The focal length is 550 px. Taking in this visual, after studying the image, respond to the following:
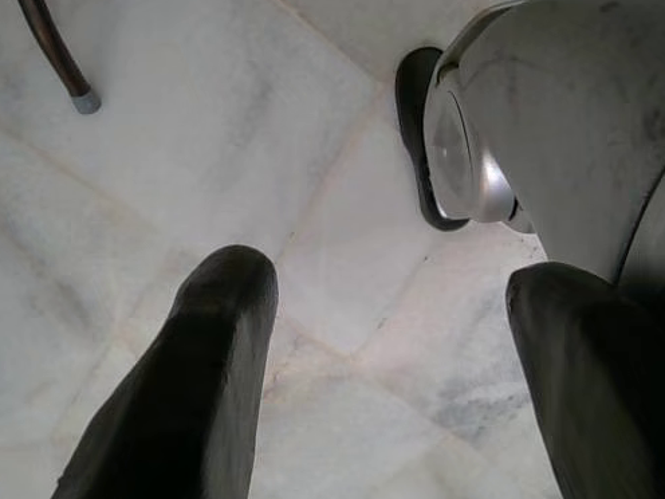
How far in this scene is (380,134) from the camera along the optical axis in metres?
0.573

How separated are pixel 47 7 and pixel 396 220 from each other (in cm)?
41.0

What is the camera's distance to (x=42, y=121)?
0.590m

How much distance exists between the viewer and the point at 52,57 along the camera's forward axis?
0.514 m

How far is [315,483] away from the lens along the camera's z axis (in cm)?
70.9

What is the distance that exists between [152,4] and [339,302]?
36.5 centimetres

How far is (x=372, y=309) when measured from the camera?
0.631 m

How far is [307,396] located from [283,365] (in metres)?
0.050

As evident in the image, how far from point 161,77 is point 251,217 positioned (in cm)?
17.1

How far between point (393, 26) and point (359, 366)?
0.379 metres

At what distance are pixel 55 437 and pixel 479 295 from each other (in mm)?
568

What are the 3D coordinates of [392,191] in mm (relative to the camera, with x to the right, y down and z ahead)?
(65, -62, 590)

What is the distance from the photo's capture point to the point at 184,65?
565 mm

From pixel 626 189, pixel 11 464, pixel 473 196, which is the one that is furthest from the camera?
pixel 11 464

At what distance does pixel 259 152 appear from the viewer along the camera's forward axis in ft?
1.927

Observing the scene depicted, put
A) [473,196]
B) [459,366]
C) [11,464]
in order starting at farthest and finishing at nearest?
[11,464] → [459,366] → [473,196]

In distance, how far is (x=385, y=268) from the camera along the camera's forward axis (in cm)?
61.6

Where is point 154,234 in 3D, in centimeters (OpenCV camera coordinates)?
(-19.8, -1.7, 62.4)

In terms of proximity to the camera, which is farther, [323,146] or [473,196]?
[323,146]

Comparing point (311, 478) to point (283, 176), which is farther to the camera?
point (311, 478)

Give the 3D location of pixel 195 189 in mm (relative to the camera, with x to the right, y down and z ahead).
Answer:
(-148, -64, 605)

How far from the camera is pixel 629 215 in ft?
0.323

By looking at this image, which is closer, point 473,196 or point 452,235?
point 473,196
